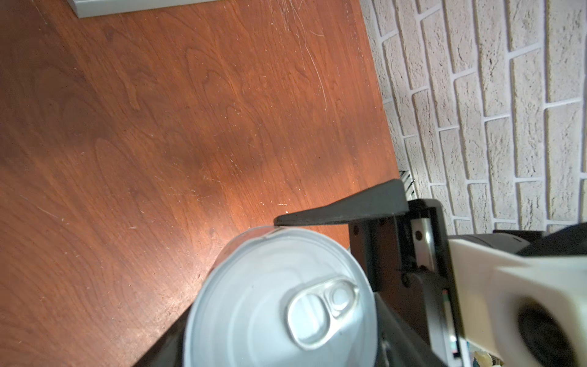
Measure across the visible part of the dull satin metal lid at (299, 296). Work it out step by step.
Physical size ≈ 7.0 cm
Edges: (197, 296), (374, 296)
Size in the image = 374 - 197 = 177 px
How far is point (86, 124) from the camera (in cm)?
19.5
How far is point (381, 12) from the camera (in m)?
0.53
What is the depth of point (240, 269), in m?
0.07
